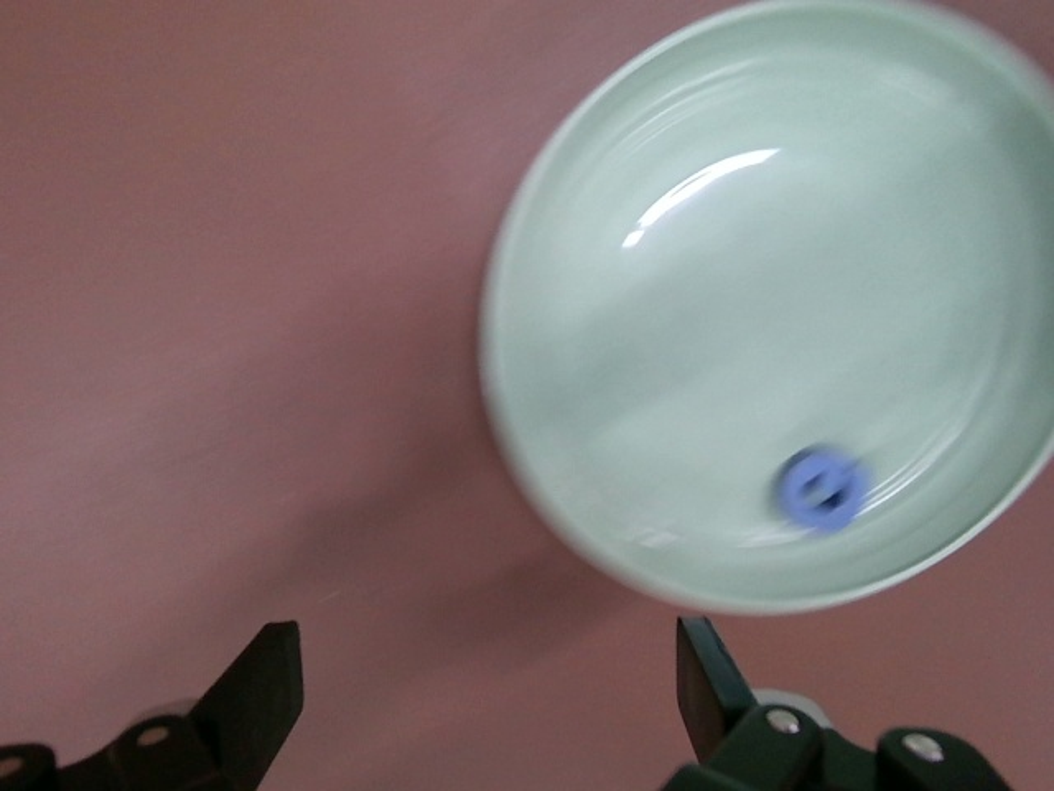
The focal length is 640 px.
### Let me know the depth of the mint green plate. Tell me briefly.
About 225 mm from the camera.

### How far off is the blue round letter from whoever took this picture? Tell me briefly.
About 232 mm.

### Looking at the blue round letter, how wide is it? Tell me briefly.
Approximately 32 mm.

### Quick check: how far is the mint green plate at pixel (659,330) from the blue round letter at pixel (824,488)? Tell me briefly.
Best guess: 84 mm.

